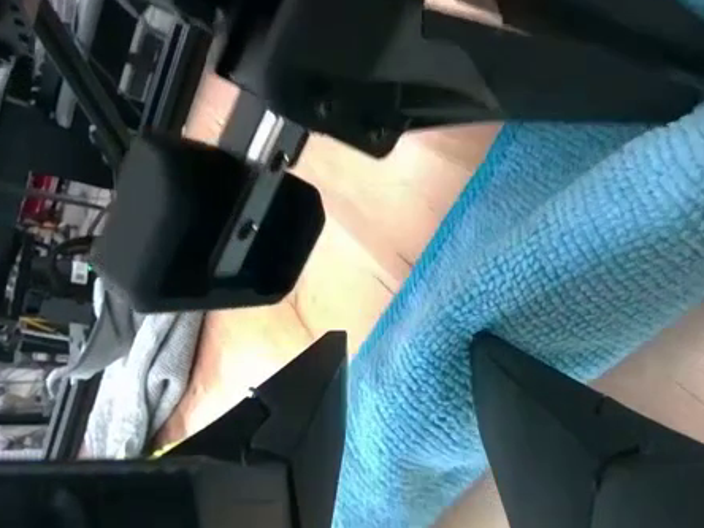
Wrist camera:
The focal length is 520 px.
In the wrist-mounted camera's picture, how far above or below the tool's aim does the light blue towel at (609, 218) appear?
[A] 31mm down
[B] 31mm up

B

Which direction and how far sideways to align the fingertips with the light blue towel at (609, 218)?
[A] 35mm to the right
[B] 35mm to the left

A

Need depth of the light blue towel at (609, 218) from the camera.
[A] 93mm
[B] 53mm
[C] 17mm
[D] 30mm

A

